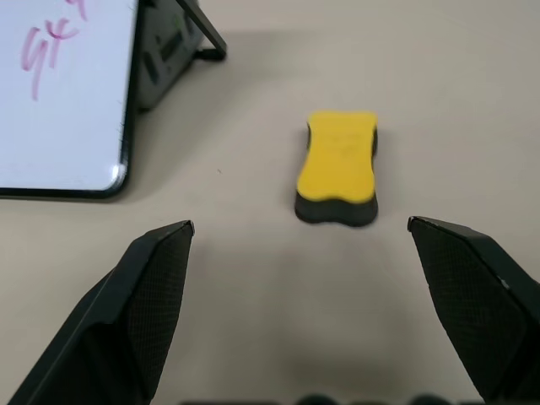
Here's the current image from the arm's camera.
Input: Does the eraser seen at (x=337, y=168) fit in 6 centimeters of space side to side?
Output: yes
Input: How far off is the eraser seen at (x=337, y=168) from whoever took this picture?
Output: 0.145 meters
